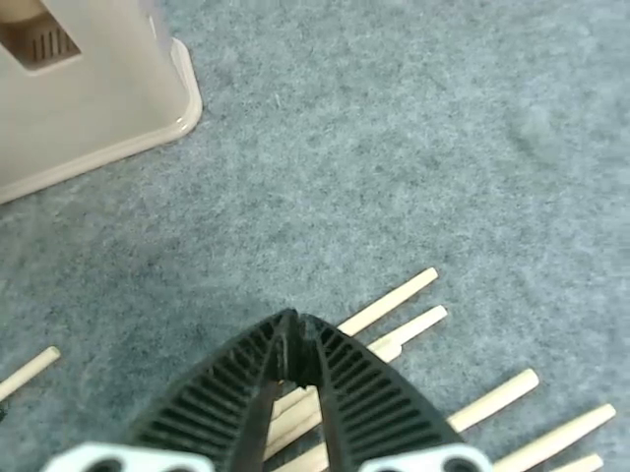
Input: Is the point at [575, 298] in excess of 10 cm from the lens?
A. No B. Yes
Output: B. Yes
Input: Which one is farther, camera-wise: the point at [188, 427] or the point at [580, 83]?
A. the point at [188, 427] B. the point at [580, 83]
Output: B. the point at [580, 83]
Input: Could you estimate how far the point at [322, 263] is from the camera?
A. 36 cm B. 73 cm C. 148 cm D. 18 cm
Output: D. 18 cm
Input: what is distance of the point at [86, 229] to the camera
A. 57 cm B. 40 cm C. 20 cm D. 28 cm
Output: C. 20 cm
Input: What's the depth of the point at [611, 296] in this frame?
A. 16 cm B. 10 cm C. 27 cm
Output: A. 16 cm
